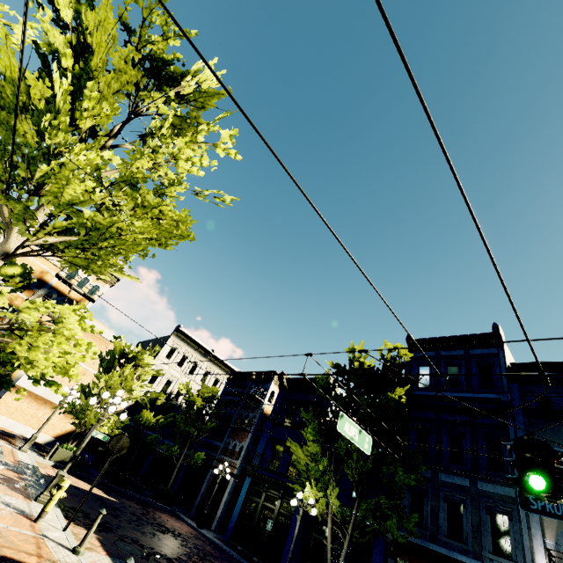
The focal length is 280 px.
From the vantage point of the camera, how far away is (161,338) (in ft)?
117

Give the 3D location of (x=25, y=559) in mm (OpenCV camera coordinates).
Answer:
(-5057, 5492, 5570)

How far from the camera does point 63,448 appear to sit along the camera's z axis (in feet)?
54.4

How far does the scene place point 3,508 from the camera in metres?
7.23

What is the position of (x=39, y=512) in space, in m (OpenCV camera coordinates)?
(-6.88, 6.56, 7.99)

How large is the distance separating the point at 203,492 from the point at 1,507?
18.8m

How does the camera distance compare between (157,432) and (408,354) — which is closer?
(408,354)

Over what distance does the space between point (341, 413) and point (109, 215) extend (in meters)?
7.29

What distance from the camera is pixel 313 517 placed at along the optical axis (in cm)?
1570

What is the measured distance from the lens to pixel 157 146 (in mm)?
6160

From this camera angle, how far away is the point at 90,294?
77.4 ft

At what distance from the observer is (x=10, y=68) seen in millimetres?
4102

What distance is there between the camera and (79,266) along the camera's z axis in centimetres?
581

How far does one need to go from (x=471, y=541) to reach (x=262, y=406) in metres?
16.0

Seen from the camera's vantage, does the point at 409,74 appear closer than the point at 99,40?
Yes

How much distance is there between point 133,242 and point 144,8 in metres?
4.82

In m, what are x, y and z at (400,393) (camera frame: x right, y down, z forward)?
(5.48, 5.16, 12.95)

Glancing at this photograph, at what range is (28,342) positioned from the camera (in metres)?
4.78

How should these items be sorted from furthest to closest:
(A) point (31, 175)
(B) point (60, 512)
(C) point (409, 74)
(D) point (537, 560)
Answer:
(D) point (537, 560) → (B) point (60, 512) → (A) point (31, 175) → (C) point (409, 74)

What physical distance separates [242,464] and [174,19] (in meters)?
25.7

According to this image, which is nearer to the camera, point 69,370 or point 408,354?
point 69,370

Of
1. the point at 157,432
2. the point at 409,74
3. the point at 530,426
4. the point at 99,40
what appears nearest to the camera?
the point at 409,74

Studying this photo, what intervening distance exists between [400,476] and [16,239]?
46.7ft
